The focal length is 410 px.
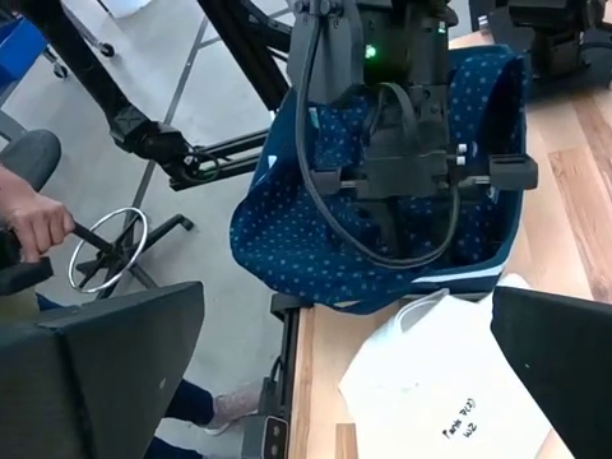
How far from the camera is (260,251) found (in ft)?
1.49

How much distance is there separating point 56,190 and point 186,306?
3.28 meters

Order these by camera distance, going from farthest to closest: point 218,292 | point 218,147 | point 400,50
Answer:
point 218,292 → point 218,147 → point 400,50

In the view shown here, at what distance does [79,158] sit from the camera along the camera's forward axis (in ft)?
9.82

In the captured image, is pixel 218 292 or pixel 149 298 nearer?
pixel 149 298

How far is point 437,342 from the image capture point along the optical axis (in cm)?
39.6

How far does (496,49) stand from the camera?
1.448 ft

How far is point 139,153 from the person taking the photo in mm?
688

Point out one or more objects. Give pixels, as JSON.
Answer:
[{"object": "person", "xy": [33, 219]}]

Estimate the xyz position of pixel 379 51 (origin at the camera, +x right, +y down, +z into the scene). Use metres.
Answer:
(0.050, -0.121, 0.281)

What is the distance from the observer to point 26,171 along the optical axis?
1447 mm

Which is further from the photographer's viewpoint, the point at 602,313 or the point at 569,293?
the point at 569,293

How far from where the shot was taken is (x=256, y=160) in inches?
28.34

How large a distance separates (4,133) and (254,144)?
9.718 feet

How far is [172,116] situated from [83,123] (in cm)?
105.9

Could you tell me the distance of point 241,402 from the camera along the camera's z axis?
136.3 centimetres

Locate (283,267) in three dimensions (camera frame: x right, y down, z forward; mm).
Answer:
(-23, 38, 421)

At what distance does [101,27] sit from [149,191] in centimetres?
284.3
